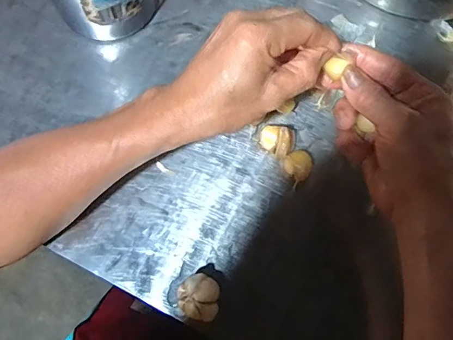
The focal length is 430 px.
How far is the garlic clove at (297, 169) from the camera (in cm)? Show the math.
Endpoints: (291, 151), (305, 180)
Actual size ~ 3.0 cm
Size in pixels = sqrt((305 - 291)**2 + (180 - 151)**2) = 32 px
Depth = focal length * actual size / size in pixels = 430 * 3.0 / 32 = 40.3 cm
